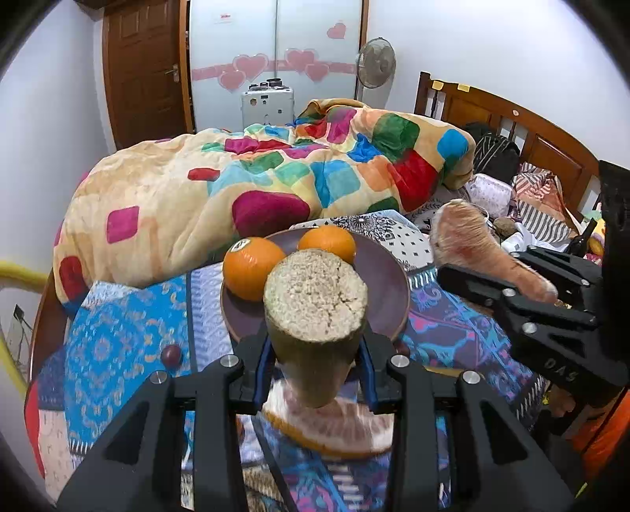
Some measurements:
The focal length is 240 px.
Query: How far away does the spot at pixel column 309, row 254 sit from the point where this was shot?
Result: Close to 82 millimeters.
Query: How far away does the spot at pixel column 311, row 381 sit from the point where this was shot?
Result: Close to 84 millimeters.
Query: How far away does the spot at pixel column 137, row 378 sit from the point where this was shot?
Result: Close to 168 millimeters.
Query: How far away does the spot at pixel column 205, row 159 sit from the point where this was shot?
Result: Close to 623 millimeters.
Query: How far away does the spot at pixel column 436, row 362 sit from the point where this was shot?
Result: Close to 196 millimeters.
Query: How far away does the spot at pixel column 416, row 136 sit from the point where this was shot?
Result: Close to 572 millimeters.
